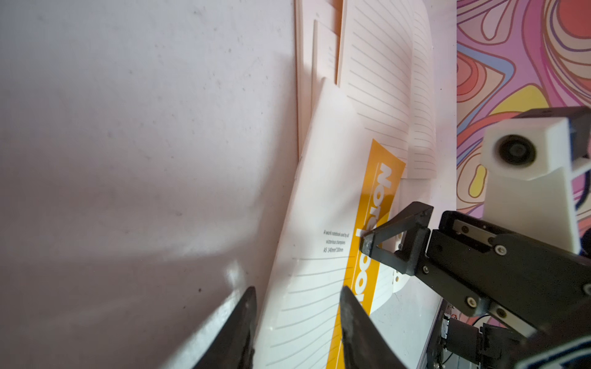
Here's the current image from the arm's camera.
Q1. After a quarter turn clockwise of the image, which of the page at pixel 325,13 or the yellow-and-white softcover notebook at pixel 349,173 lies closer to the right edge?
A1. the page

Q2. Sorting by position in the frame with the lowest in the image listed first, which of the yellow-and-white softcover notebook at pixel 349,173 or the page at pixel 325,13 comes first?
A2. the yellow-and-white softcover notebook

